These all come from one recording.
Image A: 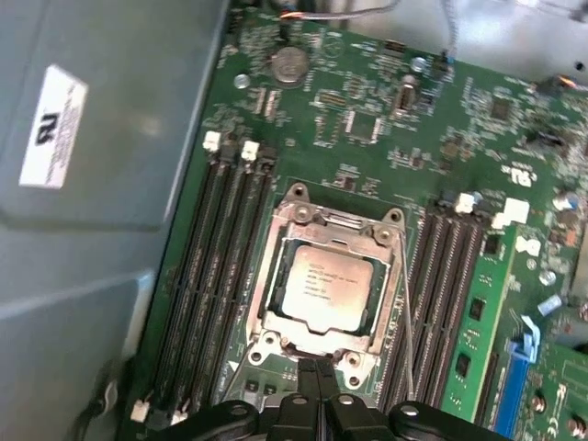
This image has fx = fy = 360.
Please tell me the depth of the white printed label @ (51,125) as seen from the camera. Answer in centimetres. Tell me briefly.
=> About 9.2 cm from the camera.
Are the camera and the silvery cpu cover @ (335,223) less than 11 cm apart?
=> no
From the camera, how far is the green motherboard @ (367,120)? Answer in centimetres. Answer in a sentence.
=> It's about 20.3 cm away.
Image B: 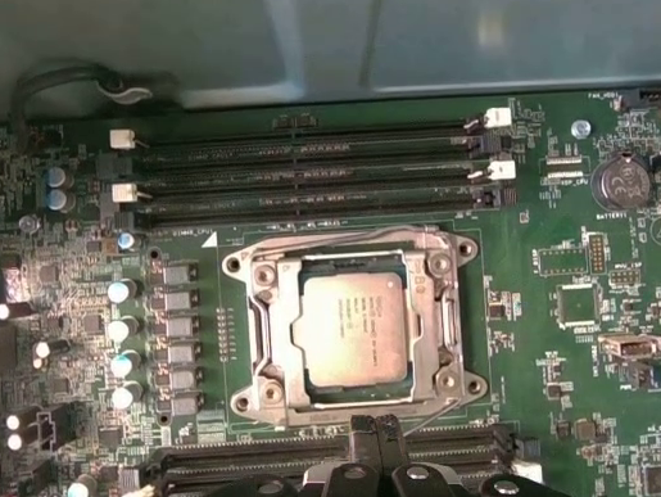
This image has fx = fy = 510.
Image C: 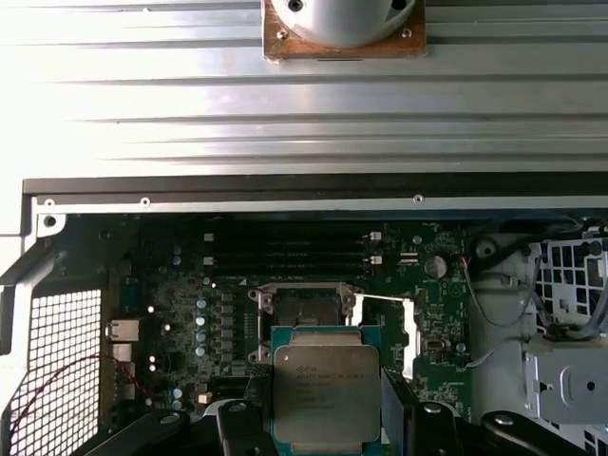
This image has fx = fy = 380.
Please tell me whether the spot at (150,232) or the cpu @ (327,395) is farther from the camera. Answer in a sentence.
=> It's the spot at (150,232).
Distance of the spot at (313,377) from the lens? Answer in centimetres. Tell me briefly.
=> 14.9 cm from the camera.
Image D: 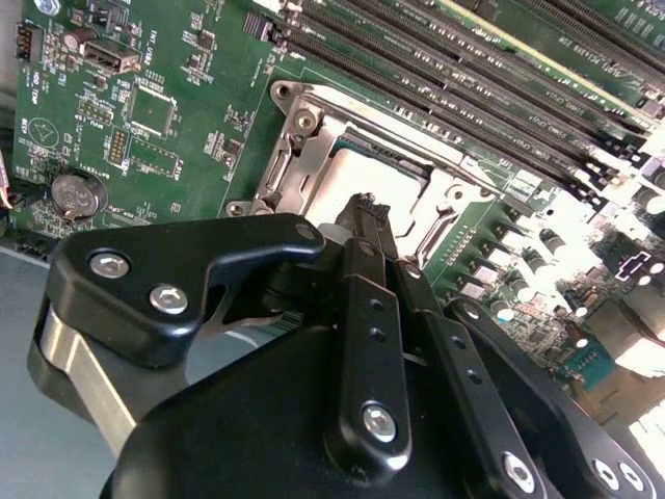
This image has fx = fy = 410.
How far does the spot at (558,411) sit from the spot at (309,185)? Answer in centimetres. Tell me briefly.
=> Approximately 11.7 cm.
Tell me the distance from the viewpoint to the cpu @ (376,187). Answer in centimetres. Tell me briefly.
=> Maybe 16.8 cm.
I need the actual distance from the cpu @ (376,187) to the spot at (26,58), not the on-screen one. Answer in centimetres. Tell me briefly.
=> 13.9 cm or so.
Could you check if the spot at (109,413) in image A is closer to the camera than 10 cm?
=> no
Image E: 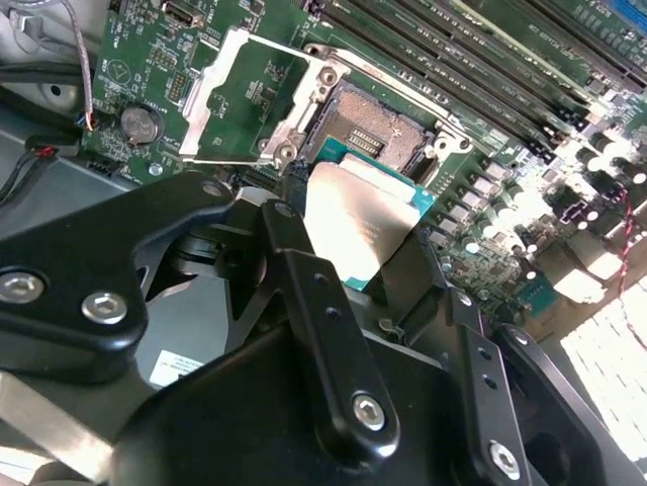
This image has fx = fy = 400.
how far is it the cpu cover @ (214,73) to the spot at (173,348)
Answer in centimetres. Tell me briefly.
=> About 11.8 cm.
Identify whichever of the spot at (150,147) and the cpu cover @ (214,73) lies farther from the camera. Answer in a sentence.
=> The spot at (150,147) is the more distant one.
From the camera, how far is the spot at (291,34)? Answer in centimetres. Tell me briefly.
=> Close to 19.3 cm.
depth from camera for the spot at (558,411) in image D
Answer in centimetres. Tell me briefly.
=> Estimated at 9.1 cm.
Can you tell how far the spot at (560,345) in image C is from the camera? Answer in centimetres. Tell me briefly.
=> Approximately 25.6 cm.
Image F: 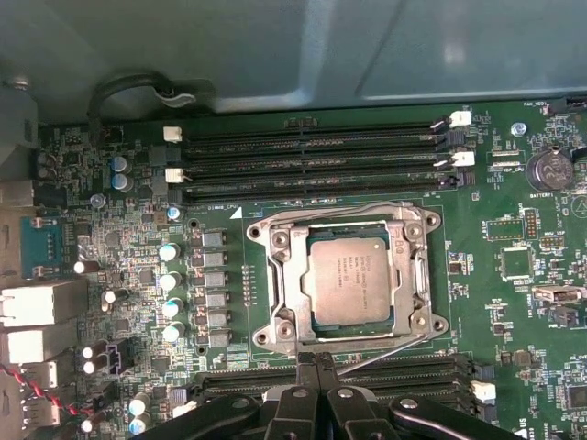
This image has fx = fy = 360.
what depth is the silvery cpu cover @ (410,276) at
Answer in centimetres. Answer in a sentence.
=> It's roughly 18.5 cm from the lens.
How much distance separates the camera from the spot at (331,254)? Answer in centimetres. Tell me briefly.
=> Depth: 18.3 cm.
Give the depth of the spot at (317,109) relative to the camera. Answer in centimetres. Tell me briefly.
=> 19.7 cm from the camera.
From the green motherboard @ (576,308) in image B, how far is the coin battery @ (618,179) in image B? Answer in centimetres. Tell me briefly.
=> Around 5.5 cm.
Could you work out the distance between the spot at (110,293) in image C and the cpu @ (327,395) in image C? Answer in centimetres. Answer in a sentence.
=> It's about 23.3 cm.
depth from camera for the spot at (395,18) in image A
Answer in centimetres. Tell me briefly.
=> 21.9 cm or so.
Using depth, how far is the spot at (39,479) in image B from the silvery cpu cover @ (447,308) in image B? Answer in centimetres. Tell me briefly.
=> Looks like 16.9 cm.
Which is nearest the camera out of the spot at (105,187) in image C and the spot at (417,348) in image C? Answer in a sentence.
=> That would be the spot at (105,187) in image C.
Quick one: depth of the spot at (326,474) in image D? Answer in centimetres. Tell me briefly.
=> 6.0 cm from the camera.
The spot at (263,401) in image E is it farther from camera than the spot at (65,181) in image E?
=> no
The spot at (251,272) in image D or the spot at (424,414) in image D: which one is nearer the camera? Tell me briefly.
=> The spot at (424,414) in image D, I think.
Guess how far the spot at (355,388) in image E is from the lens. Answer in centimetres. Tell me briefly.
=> Roughly 6.5 cm from the viewpoint.
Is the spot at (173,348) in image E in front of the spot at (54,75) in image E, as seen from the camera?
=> yes
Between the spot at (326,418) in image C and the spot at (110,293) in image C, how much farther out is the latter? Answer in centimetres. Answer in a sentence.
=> The spot at (110,293) in image C is 16.0 cm farther back.
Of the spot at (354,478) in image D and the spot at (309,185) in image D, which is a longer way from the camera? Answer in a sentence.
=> It would be the spot at (309,185) in image D.
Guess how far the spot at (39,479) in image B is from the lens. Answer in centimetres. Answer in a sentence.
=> That's 19.6 cm.
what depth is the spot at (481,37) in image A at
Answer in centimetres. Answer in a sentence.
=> I'd estimate 22.0 cm.
